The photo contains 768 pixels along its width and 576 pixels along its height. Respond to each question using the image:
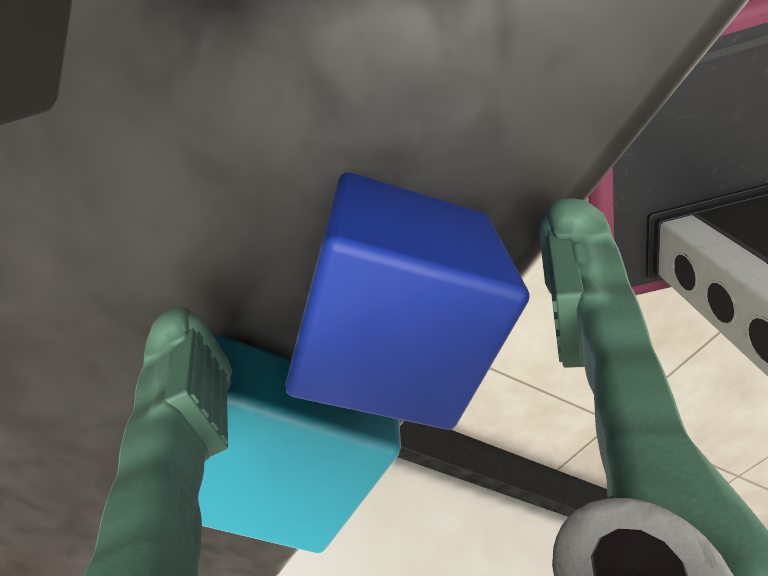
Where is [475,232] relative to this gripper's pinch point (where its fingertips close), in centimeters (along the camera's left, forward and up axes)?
(-2.9, -1.2, 1.8)

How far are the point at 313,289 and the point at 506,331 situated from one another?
1.86 inches

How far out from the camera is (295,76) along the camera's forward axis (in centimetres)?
12.2

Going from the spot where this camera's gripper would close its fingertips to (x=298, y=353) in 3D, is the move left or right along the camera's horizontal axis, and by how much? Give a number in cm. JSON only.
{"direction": "left", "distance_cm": 1.8}

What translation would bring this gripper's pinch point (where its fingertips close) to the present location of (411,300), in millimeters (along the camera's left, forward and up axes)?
(-10, -34, -1)

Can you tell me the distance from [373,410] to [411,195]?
0.209 ft

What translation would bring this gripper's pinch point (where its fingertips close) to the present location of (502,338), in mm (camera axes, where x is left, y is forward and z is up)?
(-32, -28, -10)

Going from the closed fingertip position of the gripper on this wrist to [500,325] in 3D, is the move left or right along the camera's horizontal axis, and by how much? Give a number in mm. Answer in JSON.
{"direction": "right", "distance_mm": 31}

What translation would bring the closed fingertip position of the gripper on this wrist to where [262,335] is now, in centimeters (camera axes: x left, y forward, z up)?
(4.3, 3.4, -1.6)

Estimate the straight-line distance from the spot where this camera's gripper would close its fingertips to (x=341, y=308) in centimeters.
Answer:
3.4

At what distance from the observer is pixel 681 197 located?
68.7cm

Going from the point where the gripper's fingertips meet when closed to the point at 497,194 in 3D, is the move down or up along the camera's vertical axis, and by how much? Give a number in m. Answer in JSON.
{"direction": "up", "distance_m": 0.032}

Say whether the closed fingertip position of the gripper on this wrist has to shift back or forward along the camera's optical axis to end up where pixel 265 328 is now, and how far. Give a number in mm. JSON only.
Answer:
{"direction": "forward", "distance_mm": 32}

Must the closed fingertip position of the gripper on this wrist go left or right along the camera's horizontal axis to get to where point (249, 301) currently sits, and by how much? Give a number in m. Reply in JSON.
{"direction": "left", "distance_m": 0.046}

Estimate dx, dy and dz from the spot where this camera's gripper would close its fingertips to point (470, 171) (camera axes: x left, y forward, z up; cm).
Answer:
(-3.0, 0.1, 3.8)

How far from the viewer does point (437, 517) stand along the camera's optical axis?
3.625 feet

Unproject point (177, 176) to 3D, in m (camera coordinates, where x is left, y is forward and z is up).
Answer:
(0.064, 0.137, 0.034)

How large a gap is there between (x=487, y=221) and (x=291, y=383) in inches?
2.93

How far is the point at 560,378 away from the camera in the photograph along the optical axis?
3.981ft

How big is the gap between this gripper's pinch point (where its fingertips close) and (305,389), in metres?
0.036
